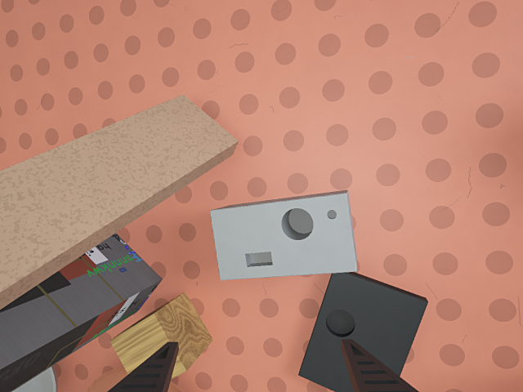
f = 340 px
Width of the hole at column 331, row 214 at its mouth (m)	0.006 metres
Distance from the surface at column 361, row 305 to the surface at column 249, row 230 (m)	0.094 metres
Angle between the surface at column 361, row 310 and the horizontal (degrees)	0 degrees
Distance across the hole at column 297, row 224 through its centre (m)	0.020 metres
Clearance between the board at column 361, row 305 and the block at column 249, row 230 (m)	0.005 metres
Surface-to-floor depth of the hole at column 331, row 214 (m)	0.004 metres
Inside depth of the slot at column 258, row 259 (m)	0.009 metres
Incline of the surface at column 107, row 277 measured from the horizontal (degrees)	90 degrees
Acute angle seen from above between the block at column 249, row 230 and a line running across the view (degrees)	9 degrees
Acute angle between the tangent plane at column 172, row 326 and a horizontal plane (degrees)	90 degrees
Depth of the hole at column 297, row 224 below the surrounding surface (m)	0.024 metres
